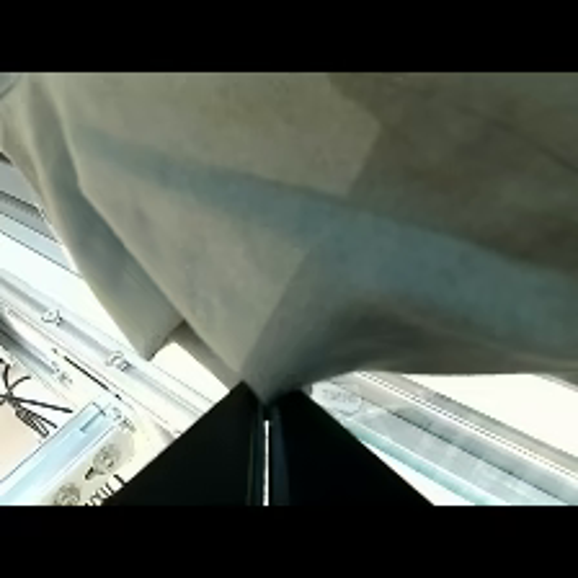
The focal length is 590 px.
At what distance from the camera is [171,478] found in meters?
0.10

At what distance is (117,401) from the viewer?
354 mm

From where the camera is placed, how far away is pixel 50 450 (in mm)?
371

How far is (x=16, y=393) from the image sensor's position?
0.67 metres

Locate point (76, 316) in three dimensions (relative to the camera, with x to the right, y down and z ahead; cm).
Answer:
(-10.7, -0.3, 36.1)

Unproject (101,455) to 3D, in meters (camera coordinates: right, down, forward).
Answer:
(-0.093, 0.084, 0.369)

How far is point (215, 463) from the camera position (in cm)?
10.8

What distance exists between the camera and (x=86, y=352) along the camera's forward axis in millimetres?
344

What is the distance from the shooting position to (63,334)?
14.08 inches

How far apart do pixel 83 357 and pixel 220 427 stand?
0.789 feet

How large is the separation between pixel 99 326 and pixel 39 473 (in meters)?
0.10

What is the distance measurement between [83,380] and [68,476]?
58 mm

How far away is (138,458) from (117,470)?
0.01 metres

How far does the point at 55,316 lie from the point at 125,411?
0.07 m

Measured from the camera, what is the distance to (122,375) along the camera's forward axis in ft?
1.07

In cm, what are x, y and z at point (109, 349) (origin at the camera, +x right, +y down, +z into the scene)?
(-8.1, 1.6, 34.0)

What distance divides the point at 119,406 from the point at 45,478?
63 mm

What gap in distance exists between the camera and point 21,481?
359 millimetres
